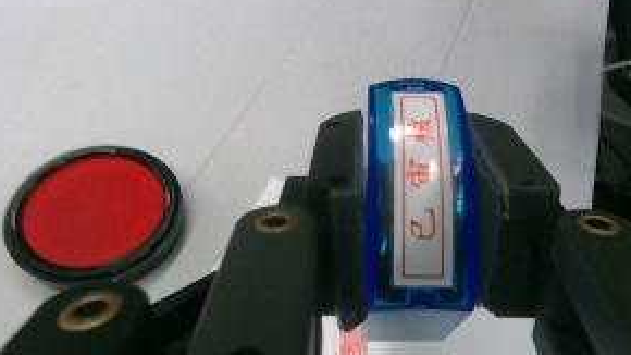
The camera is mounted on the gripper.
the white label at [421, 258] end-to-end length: 1.6 in.
